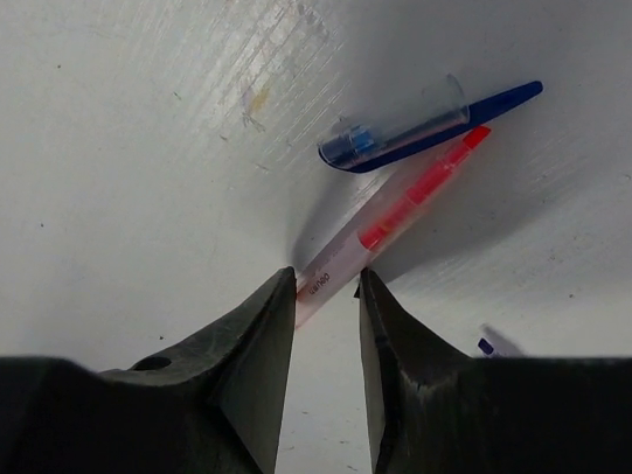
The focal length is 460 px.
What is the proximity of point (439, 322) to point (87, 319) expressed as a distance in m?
0.157

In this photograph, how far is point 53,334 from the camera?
0.233m

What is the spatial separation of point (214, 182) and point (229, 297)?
54 millimetres

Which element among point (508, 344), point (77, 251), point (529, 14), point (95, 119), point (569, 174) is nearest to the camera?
point (529, 14)

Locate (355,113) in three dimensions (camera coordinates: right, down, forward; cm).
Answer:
(1.0, -3.0, 11.0)

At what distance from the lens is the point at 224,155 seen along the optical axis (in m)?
0.129

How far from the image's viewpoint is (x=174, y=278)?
0.175m

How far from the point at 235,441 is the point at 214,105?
80 mm

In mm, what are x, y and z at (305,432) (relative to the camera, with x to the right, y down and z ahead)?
(-5, 102, 243)

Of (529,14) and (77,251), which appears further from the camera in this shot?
(77,251)

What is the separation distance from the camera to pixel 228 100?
11.6cm

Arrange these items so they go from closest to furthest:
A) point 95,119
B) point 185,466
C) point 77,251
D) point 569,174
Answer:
1. point 185,466
2. point 569,174
3. point 95,119
4. point 77,251

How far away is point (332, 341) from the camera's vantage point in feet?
0.585

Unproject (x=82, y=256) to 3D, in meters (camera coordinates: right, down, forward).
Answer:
(-0.089, 0.007, 0.180)

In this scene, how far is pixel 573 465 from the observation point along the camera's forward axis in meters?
0.029

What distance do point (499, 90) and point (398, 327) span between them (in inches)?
2.19

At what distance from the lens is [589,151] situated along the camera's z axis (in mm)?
101

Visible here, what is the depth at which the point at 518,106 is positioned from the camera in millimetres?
98

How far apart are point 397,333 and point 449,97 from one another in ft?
0.175

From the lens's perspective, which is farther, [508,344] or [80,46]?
[508,344]

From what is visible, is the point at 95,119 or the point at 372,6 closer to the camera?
the point at 372,6

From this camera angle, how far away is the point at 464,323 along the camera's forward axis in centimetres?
15.3
